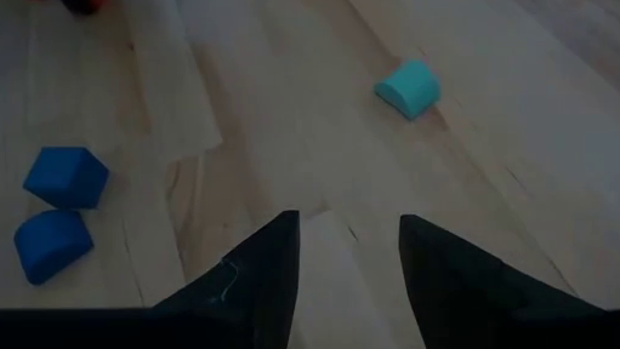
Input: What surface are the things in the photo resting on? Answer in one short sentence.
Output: They are resting on a light wooden surface.
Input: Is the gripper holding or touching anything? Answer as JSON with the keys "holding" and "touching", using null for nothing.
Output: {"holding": null, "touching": null}
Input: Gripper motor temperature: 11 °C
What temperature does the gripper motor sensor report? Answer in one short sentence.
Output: The gripper motor sensor reports 11 °C.
Input: Say how far the spot at <563, 223> is from the loose blue blocks at <53, 245>. Round it. Use a full sentence.
Output: The distance of the spot at <563, 223> from the loose blue blocks at <53, 245> is about 29 cm.
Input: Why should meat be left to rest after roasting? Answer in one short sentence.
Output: Resting helps the meat keep its juices when it is cut.
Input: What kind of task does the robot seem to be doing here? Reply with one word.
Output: Sorting
